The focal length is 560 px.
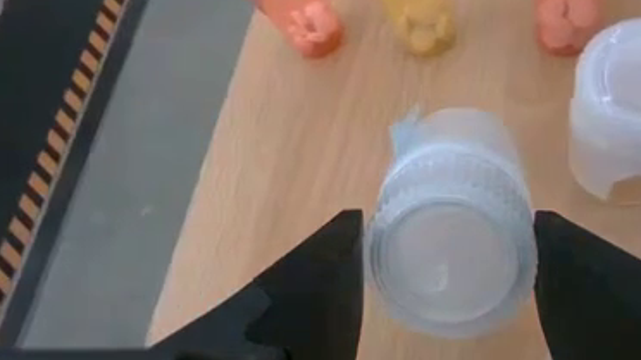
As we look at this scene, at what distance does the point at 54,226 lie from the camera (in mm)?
1577

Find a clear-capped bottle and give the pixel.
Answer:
[634, 117]

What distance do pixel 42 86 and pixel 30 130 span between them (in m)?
0.138

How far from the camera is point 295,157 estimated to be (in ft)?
0.716

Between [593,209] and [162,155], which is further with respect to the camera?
[162,155]

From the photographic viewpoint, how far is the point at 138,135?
5.191 feet

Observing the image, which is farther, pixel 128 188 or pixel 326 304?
pixel 128 188

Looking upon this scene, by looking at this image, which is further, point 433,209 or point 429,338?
point 429,338

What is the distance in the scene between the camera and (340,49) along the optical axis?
22.5 centimetres

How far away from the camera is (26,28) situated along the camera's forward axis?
1877 mm

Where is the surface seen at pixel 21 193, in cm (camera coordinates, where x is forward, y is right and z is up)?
(165.6, -80.9, -3.3)

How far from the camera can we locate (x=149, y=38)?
1678mm

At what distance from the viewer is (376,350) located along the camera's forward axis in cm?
18.7

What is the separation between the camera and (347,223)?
100 mm

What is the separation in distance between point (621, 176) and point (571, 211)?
0.123 ft

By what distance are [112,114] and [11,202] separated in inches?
14.20

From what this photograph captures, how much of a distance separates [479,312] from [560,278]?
2.1 centimetres

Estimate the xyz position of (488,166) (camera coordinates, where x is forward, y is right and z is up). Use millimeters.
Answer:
(104, 32, 3)
